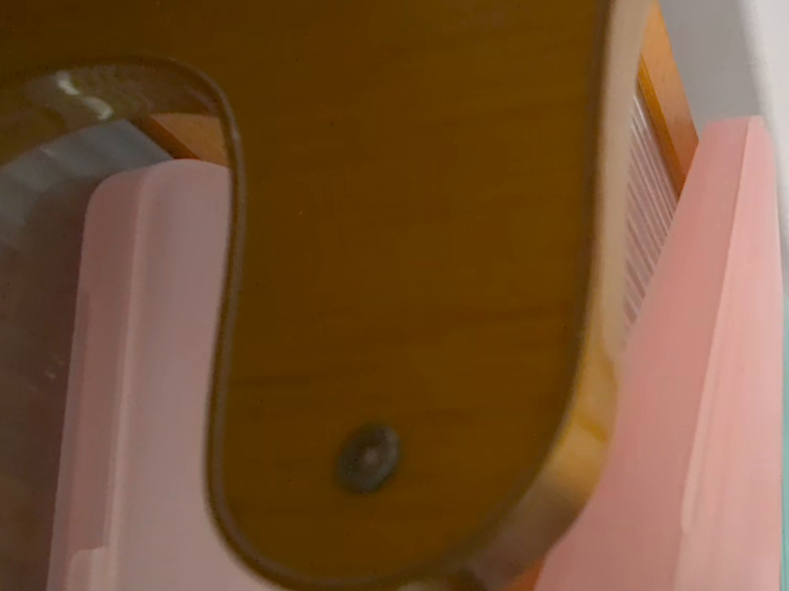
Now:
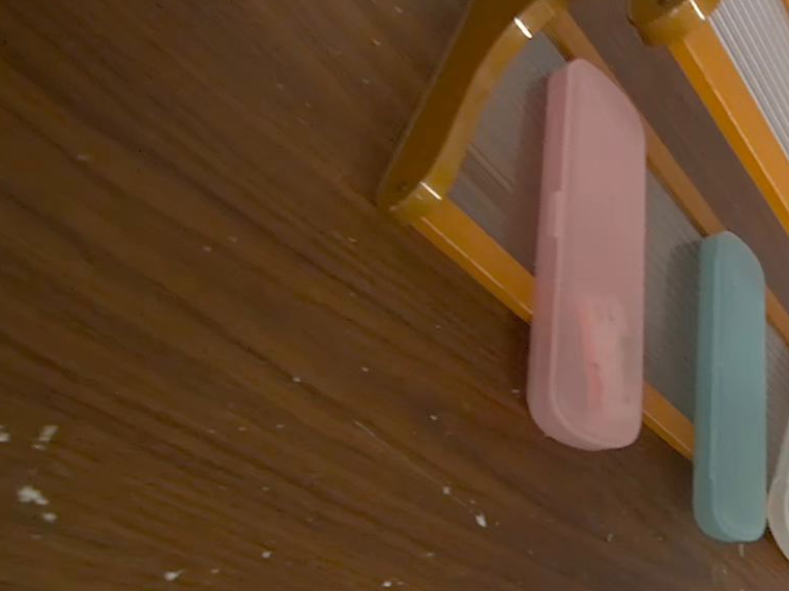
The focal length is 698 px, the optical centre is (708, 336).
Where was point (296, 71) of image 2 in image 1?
out of view
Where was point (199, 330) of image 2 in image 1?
out of view
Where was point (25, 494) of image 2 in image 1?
out of view
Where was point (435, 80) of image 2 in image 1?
out of view
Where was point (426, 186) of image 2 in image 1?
out of view
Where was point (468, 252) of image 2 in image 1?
out of view
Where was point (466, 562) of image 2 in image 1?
out of view
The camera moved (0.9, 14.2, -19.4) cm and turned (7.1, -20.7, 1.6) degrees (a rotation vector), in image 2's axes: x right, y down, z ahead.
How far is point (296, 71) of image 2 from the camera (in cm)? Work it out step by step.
Match in image 1: out of view, so can't triangulate
Depth by eye ≈ 30.2 cm
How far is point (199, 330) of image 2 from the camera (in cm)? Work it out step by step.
Match in image 1: out of view, so can't triangulate
Depth by eye ≈ 25.0 cm
